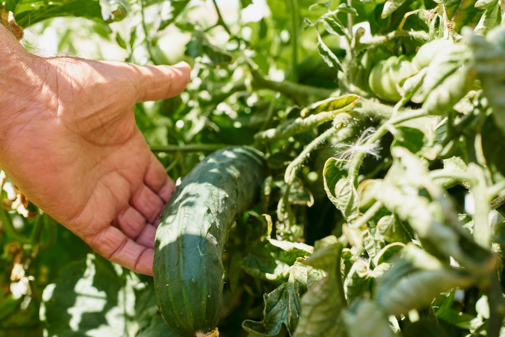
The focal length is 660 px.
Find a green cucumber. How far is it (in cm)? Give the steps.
Pixel: (201, 239)
Endpoints: (174, 330), (230, 147)
Size in the image = √((230 - 174)² + (330 - 147)²) = 191 px
Actual size ≈ 15.4 cm
Depth = focal length × actual size / size in the image = 660 × 15.4 / 191 = 53.2 cm
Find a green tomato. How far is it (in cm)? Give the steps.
Pixel: (390, 77)
Endpoints: (375, 94), (407, 57)
Size in the image = √((407 - 375)² + (94 - 57)²) = 49 px
Actual size ≈ 4.3 cm
Depth = focal length × actual size / size in the image = 660 × 4.3 / 49 = 57.9 cm
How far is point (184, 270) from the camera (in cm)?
51.1
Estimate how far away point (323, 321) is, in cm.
41.9
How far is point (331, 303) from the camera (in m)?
0.422
